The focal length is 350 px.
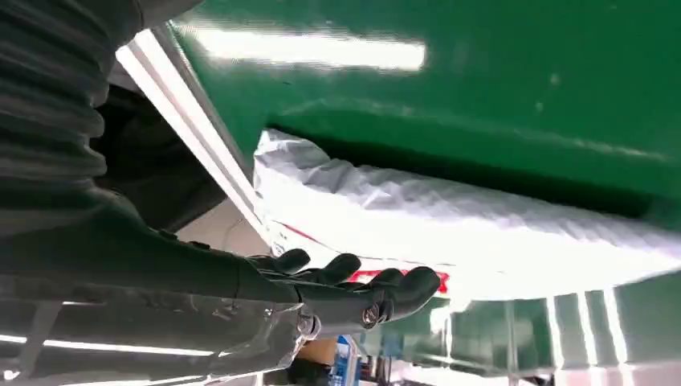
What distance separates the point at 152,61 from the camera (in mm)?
240

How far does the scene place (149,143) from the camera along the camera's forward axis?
72.5 centimetres

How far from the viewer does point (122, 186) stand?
0.65 metres

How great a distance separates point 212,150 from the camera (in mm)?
320

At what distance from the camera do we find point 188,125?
0.971 feet

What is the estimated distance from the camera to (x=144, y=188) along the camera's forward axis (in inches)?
25.78
